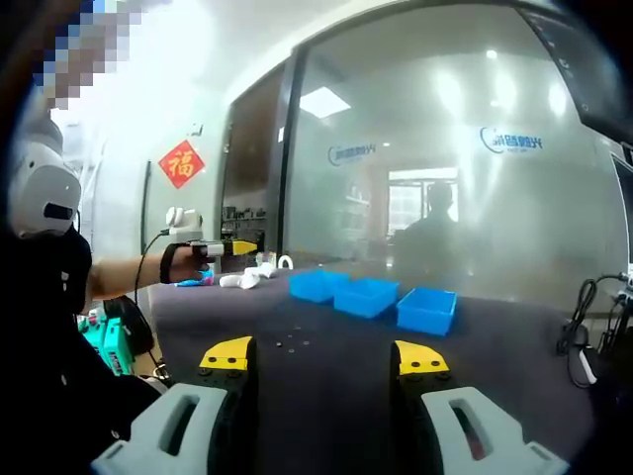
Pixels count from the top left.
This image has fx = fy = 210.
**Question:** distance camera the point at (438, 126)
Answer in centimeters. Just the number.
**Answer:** 58.6

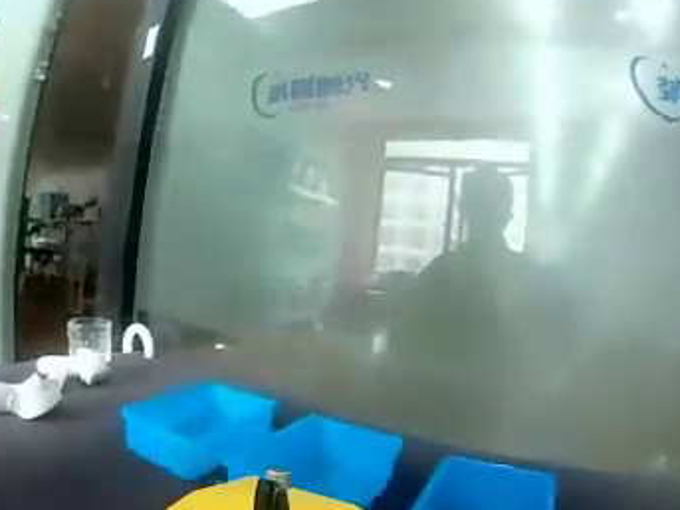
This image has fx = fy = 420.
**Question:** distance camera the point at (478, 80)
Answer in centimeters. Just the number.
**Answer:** 56.0

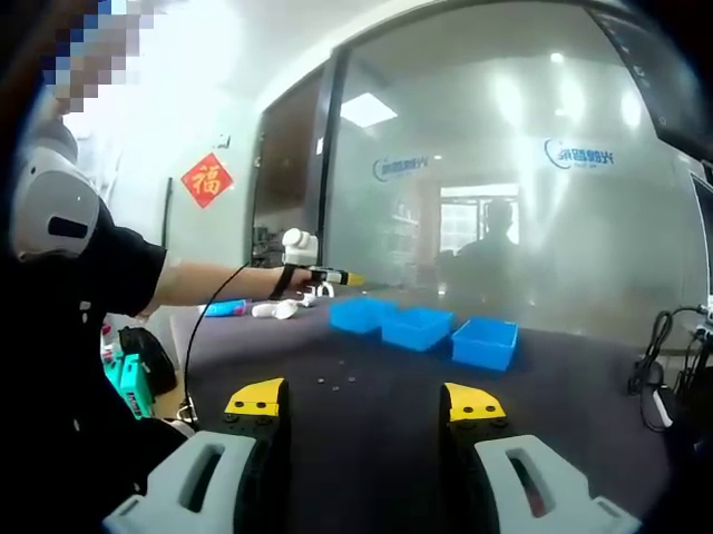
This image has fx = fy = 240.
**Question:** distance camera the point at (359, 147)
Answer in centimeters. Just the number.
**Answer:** 93.7

